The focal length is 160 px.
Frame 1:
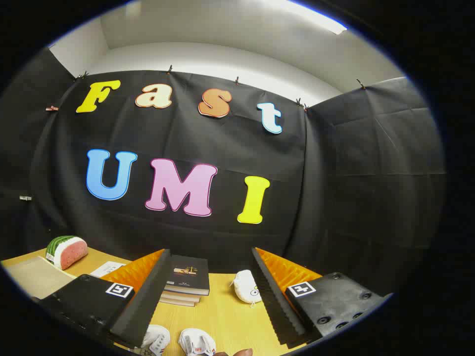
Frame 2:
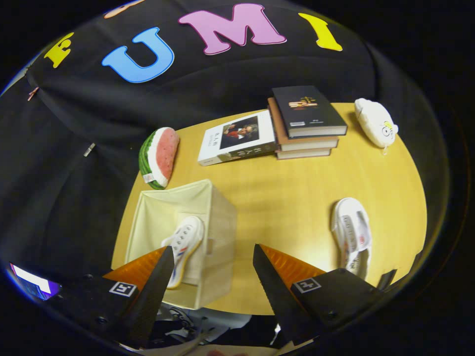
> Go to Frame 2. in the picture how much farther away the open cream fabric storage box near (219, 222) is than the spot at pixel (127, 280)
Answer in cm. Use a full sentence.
From the viewpoint, the open cream fabric storage box near (219, 222) is farther than the spot at pixel (127, 280) by approximately 23.7 centimeters.
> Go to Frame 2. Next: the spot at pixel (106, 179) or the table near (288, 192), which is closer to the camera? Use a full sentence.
Out of the spot at pixel (106, 179) and the table near (288, 192), closest to the camera is the table near (288, 192).
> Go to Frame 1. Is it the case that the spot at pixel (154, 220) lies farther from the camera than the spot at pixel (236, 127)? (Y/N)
N
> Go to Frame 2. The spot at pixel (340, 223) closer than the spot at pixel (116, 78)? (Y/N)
Y
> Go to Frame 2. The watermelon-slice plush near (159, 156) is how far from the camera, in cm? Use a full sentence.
The camera depth at the watermelon-slice plush near (159, 156) is 55.0 centimeters.
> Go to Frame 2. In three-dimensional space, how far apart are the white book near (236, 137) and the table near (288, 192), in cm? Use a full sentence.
The straight-line distance between the white book near (236, 137) and the table near (288, 192) is 25.3 centimeters.
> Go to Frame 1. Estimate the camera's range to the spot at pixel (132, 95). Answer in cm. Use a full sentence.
The z-distance from the camera to the spot at pixel (132, 95) is 81.0 centimeters.
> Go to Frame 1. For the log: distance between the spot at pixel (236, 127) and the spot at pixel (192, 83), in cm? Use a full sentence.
The vector from the spot at pixel (236, 127) to the spot at pixel (192, 83) has a length of 53.1 centimeters.
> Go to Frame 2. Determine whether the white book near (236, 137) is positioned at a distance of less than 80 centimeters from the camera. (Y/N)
Y
